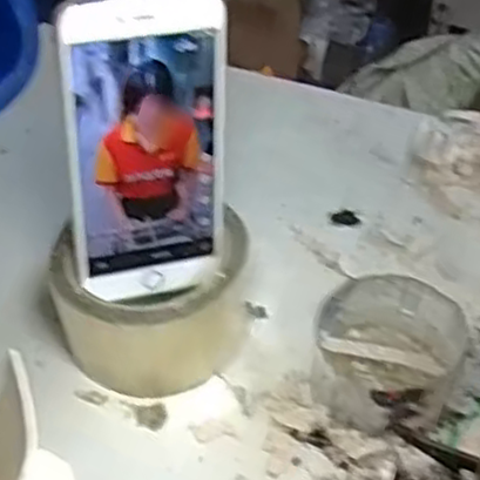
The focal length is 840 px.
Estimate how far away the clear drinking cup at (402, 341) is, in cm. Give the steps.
Edges: (315, 342), (470, 342)
Real span ~ 7.7 cm
Span in pixels = 470 - 315 = 155 px
Depth = focal length * real span / span in pixels = 840 * 7.7 / 155 = 41.7 cm
